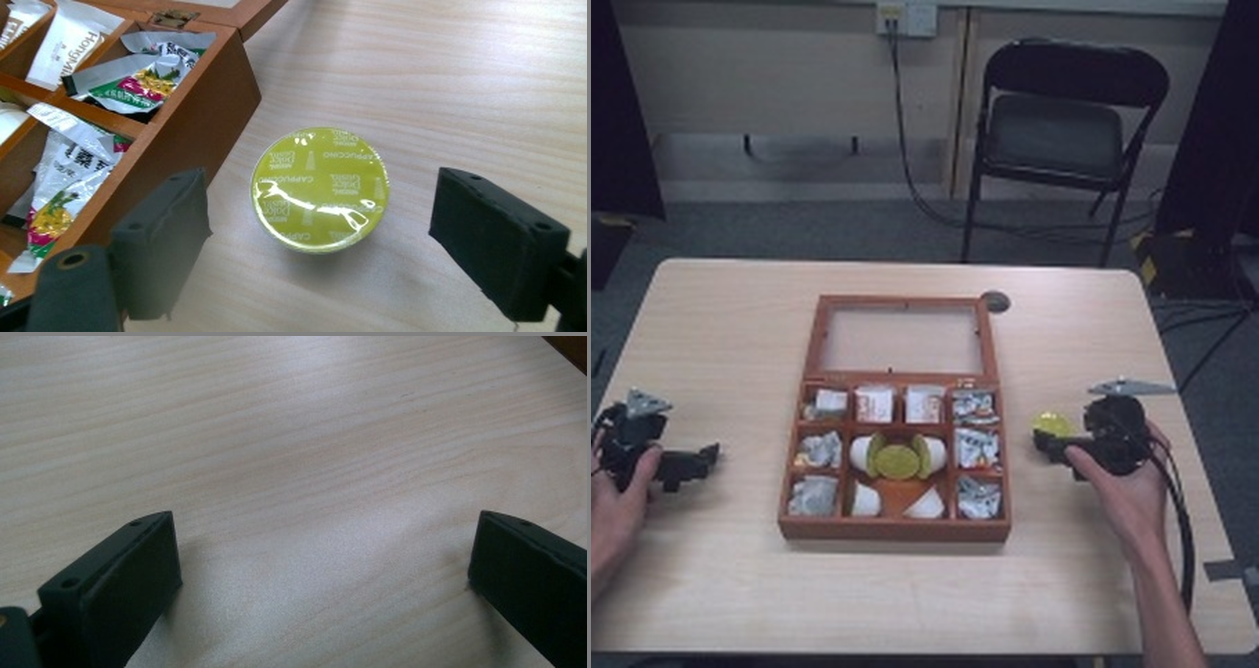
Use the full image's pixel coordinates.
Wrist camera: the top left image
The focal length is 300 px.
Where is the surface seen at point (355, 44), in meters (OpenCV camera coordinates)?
(0.041, -0.080, 0.199)

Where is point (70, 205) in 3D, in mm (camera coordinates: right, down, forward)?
(-89, 16, 120)

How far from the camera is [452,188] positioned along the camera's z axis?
8.7 cm

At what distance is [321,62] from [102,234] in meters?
0.154

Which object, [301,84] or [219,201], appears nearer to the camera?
[219,201]

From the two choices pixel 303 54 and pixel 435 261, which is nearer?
pixel 435 261

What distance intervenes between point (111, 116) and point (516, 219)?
0.481ft

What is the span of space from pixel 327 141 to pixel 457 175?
5.1 cm

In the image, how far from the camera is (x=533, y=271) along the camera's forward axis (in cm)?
6.4

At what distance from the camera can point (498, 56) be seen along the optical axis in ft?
0.577

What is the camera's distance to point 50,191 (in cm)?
13.3

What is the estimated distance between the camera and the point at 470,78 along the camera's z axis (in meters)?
0.171

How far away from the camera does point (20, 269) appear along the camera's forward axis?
99 millimetres

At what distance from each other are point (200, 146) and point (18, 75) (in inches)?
4.92

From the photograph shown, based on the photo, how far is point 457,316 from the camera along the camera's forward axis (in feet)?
0.389

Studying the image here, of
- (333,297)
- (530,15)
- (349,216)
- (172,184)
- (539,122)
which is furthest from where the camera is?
(530,15)

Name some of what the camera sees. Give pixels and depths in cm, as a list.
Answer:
- wooden compartment box [209, 112]: 14.6 cm
- yellow-green foil-topped coffee capsule [319, 188]: 11.4 cm

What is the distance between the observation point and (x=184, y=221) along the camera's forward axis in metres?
0.081
